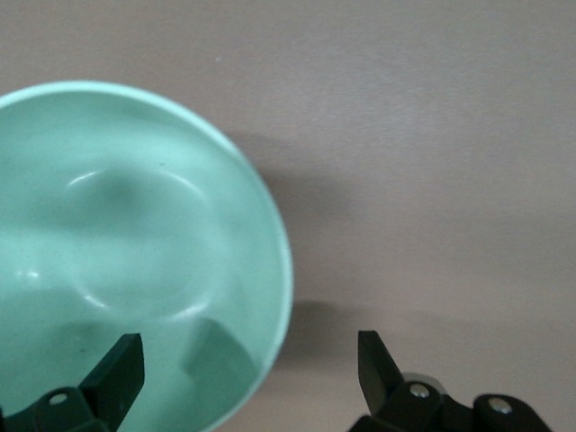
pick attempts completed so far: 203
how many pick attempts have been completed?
203 pick attempts
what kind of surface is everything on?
it's a plain, smooth greyish-brown surface.
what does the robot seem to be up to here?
maybe reaching toward a bowl
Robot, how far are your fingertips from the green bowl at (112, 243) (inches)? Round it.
3 in
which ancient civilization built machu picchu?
the inca
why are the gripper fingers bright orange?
they're not, they're black
